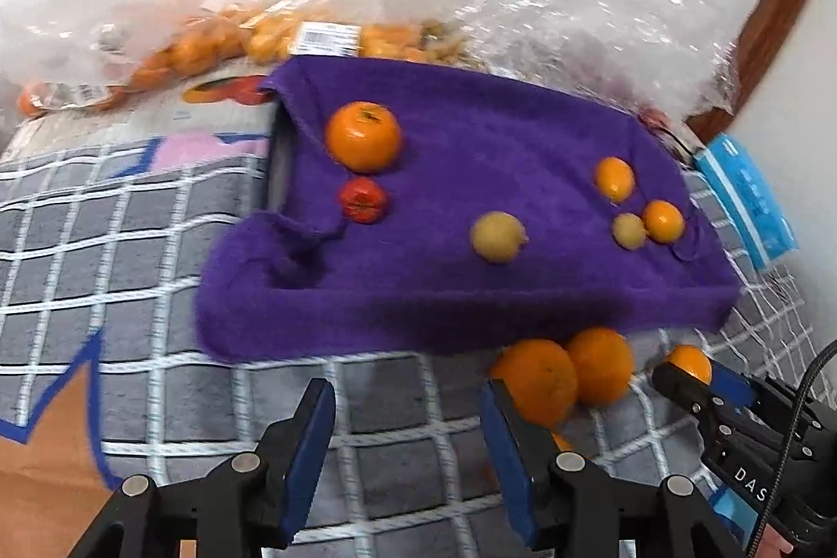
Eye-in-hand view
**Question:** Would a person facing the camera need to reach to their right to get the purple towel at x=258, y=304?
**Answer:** yes

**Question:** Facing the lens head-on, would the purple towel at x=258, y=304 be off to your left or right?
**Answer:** right

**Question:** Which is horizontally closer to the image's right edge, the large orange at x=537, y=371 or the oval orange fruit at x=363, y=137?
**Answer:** the large orange

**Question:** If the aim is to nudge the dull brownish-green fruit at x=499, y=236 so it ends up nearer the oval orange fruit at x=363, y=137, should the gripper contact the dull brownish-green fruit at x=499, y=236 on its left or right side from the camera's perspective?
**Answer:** right

